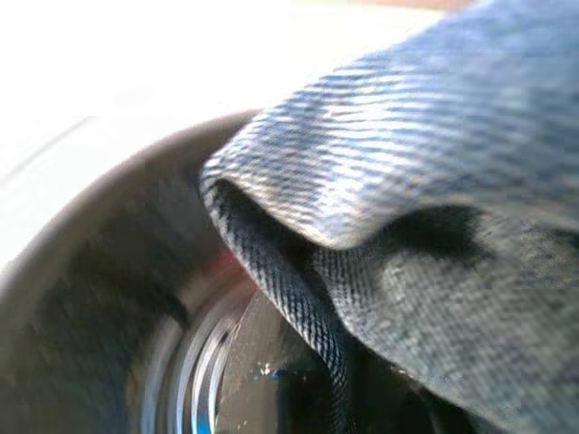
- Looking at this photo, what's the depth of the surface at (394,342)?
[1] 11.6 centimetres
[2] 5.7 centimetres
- 2
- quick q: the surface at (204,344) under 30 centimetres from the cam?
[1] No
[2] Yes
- 1
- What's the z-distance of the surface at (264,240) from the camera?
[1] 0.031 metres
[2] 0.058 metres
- 2
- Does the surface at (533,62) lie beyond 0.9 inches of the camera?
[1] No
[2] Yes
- 2
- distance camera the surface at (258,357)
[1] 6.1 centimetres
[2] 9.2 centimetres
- 1
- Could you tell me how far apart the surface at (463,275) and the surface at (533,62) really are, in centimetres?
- 2.9 centimetres
